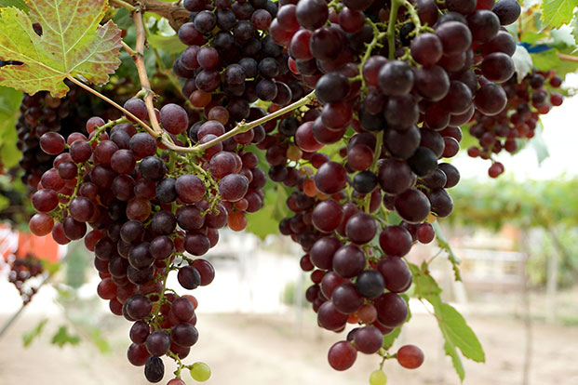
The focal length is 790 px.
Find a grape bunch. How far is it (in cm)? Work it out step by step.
Location: (147, 219)
Edge pixels: (125, 104), (194, 378)
Apparent span = √((194 − 125)² + (378 − 104)²) = 283 px
True span ≈ 18.2 cm
Depth = focal length × true span / apparent span = 790 × 18.2 / 283 = 50.8 cm
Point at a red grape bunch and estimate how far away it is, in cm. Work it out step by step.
Location: (515, 116)
Edge pixels: (475, 157), (555, 72)
Apparent span = √((555 − 475)² + (157 − 72)²) = 117 px
True span ≈ 12.4 cm
Depth = focal length × true span / apparent span = 790 × 12.4 / 117 = 83.7 cm
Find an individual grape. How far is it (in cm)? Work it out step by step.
Location: (396, 78)
Edge pixels: (380, 88), (410, 68)
Apparent span = √((410 − 380)² + (88 − 68)²) = 36 px
True span ≈ 1.9 cm
Depth = focal length × true span / apparent span = 790 × 1.9 / 36 = 41.7 cm
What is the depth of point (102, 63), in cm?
54.5
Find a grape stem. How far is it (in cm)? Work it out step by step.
Location: (142, 68)
Edge pixels: (136, 7), (163, 143)
Apparent span = √((163 − 136)² + (143 − 7)²) = 139 px
True span ≈ 9.7 cm
Depth = focal length × true span / apparent span = 790 × 9.7 / 139 = 55.1 cm
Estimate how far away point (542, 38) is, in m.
0.83
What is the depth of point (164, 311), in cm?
51.9
